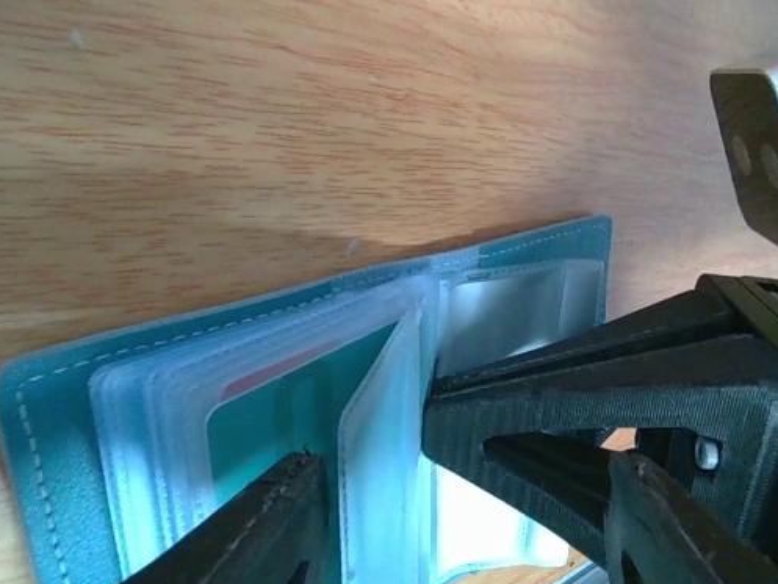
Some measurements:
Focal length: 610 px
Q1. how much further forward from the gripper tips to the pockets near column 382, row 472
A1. 2cm or so.

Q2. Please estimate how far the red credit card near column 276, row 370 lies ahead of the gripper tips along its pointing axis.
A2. Still 2cm.

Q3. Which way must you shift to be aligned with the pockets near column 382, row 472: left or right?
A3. I'm going with left.

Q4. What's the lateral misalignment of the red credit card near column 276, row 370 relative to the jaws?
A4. My estimate is 3cm to the left.

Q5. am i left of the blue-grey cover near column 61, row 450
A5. no

